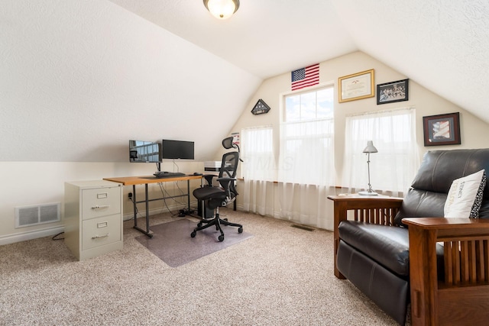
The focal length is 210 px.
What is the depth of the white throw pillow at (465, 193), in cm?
129.5
